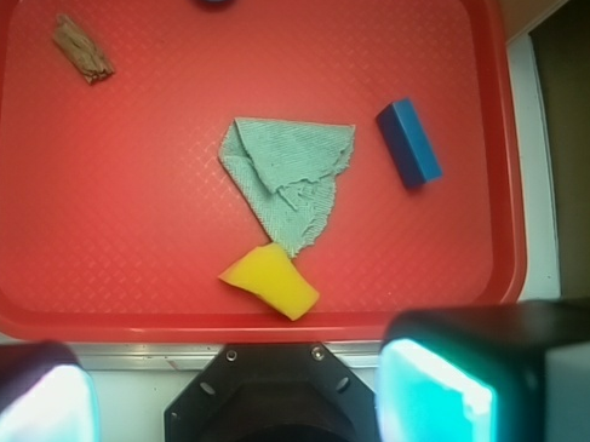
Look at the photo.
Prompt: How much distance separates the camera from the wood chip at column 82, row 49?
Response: 275 mm

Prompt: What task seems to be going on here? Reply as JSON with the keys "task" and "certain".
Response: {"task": "picking up or sorting small objects on a tray", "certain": false}

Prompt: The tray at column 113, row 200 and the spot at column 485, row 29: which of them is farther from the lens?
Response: The spot at column 485, row 29

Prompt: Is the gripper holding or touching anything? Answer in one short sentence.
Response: The gripper does not appear to be holding anything.

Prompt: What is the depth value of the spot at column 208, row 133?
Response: 291 mm

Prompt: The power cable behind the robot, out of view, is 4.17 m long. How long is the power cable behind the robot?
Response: 4.17 m

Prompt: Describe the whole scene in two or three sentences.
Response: A red tray with rounded corners is seen from above, with a folded pale green cloth near its middle. Around the cloth are a yellow chunk, a blue block and a brown, wrinkled piece, and a dark object is cut off at the top edge. Dark gripper parts show along the bottom of the photo.

